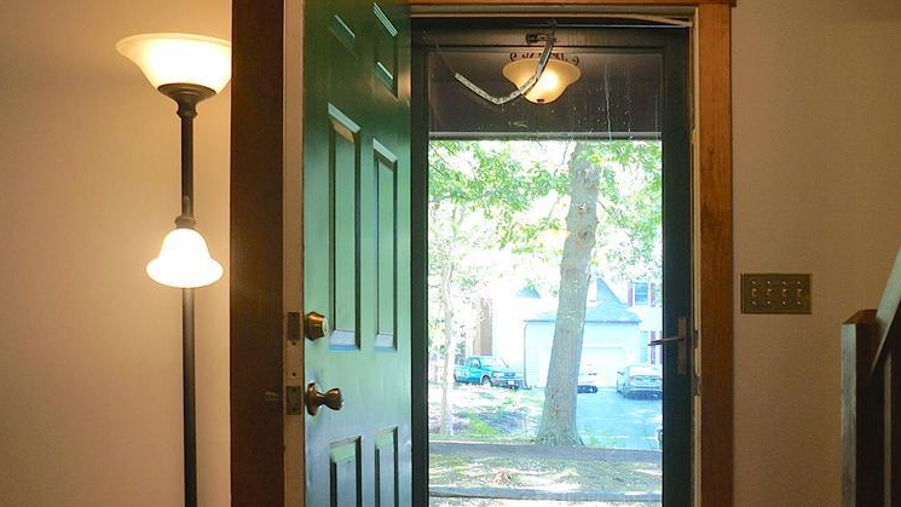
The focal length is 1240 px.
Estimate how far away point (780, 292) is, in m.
3.720
